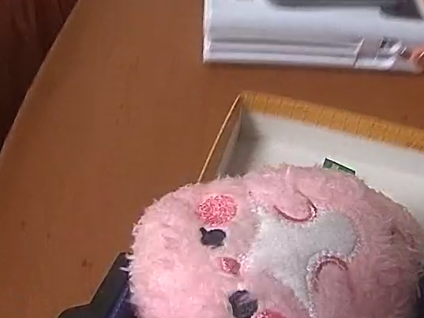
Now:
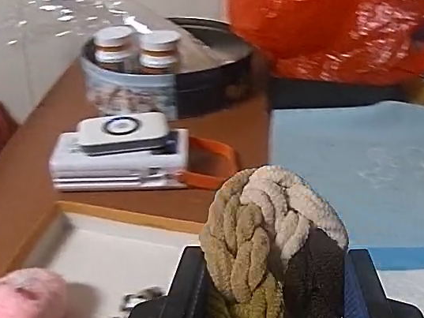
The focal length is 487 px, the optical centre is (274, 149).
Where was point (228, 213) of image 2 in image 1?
moved
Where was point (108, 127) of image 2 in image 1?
out of view
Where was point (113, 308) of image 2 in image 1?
hidden
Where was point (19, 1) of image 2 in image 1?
out of view
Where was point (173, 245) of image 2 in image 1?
out of view
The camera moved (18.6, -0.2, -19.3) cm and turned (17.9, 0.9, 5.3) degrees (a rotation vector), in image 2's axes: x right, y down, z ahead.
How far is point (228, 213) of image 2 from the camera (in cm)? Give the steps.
Same point in image 1: it moved, so can't triangulate
Estimated depth ~ 11.5 cm
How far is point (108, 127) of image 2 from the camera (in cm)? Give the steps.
Same point in image 1: out of view, so can't triangulate
Estimated depth ~ 49.9 cm
